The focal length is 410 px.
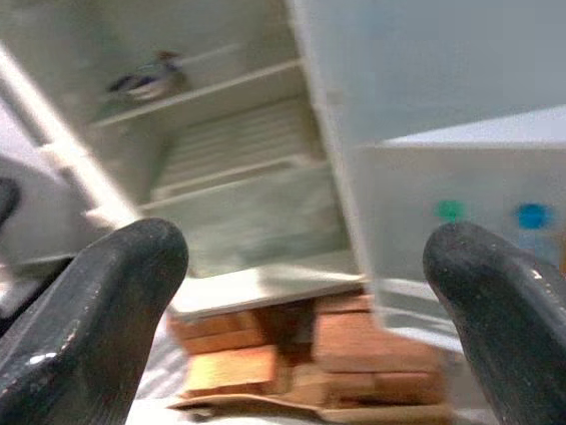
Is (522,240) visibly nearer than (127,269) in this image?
No

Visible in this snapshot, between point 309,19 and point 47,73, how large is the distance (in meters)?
0.472

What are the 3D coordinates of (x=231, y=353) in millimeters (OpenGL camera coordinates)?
(-121, -335, -958)

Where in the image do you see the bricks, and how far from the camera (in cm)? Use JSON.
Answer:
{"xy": [358, 347], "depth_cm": 74.5}

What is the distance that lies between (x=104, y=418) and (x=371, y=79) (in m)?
0.433

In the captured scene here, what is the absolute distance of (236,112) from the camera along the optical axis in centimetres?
93.4

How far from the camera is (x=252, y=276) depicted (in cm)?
88.2

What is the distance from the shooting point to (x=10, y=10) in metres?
0.585

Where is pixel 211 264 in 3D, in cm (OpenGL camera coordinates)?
(-15.7, -11.4, -89.3)

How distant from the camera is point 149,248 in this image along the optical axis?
0.083m

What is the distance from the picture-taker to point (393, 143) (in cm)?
42.7

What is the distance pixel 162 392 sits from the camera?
100.8 cm

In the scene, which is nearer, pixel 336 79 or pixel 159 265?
pixel 159 265

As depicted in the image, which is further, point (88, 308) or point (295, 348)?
point (295, 348)

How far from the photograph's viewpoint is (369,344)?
743 millimetres

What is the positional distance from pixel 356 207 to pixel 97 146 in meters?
0.476

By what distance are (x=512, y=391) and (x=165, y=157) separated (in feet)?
2.876

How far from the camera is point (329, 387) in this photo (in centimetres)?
81.0
